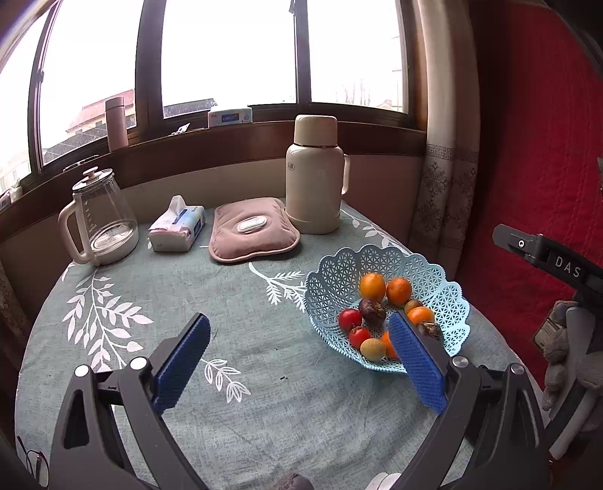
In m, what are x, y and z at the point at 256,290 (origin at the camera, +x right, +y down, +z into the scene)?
(-0.065, 0.063, 0.346)

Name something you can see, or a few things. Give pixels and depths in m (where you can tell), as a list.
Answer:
- pink tumbler (116,123)
- glass kettle (102,219)
- flat pink hot-water pouch (253,230)
- tissue pack (177,226): 0.421 m
- small box (230,117): 0.550 m

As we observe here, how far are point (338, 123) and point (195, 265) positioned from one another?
60.3 cm

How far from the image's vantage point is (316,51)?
62.1 cm

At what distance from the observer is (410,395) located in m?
0.192

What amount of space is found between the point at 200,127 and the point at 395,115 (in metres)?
0.794

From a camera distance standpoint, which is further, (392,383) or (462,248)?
(462,248)

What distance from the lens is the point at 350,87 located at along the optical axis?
73.6 cm

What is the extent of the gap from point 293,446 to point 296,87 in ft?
2.973

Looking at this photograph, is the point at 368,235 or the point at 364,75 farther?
the point at 364,75

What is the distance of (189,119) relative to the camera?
0.615 meters

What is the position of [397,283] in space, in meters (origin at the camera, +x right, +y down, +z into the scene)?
(0.138, 0.049, 0.304)

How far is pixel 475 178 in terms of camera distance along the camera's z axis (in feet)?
2.448

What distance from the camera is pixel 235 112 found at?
0.549 m

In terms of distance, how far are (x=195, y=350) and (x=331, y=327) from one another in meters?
0.207

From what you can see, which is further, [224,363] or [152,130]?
[152,130]

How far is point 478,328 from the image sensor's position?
0.816 feet

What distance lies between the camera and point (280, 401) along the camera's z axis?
0.203m
